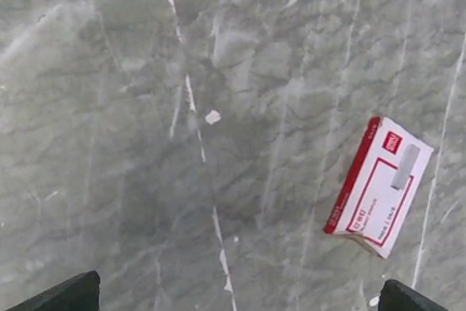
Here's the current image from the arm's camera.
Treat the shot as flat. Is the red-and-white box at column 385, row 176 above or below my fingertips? Above.
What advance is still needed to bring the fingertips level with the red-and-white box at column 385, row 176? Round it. About 4 inches.
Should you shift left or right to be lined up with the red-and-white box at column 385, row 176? Right.
